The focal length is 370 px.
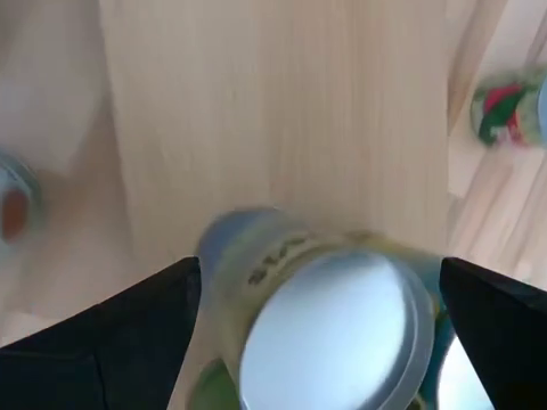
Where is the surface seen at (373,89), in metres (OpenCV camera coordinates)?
(0.058, -0.067, 0.209)

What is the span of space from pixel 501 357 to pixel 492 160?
0.933ft

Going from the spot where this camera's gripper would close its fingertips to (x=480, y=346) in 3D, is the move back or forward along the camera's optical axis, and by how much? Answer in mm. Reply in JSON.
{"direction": "back", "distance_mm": 24}

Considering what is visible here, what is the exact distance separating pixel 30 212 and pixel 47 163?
0.029 metres

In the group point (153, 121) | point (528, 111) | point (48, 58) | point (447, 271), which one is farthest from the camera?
point (528, 111)

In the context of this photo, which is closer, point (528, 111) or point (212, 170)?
point (212, 170)

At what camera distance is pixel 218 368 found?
19.4 centimetres

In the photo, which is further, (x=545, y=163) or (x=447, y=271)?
(x=545, y=163)

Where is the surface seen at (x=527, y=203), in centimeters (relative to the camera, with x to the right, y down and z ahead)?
(24.1, -0.2, 33.5)

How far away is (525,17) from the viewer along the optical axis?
0.303 m

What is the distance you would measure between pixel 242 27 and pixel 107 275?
6.15 inches

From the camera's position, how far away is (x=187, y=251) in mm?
185

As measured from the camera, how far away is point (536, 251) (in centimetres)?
34.8

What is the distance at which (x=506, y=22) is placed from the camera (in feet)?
0.974

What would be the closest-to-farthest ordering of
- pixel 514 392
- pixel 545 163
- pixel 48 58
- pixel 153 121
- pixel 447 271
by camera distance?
pixel 514 392
pixel 447 271
pixel 153 121
pixel 48 58
pixel 545 163

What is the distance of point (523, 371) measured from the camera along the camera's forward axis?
0.071 meters

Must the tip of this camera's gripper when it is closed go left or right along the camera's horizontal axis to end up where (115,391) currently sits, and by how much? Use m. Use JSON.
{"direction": "left", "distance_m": 0.043}

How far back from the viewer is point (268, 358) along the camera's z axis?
0.098 meters

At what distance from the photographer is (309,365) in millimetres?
103

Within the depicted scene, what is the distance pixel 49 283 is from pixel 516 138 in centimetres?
33.1

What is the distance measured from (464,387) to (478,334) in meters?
0.065

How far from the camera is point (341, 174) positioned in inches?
8.22

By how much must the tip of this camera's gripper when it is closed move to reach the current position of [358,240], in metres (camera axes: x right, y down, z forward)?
(0.035, 0.002, 0.107)

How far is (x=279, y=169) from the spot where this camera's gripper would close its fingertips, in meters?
0.096

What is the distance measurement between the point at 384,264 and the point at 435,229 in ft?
0.496

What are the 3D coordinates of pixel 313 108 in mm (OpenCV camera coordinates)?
(22, -52, 198)
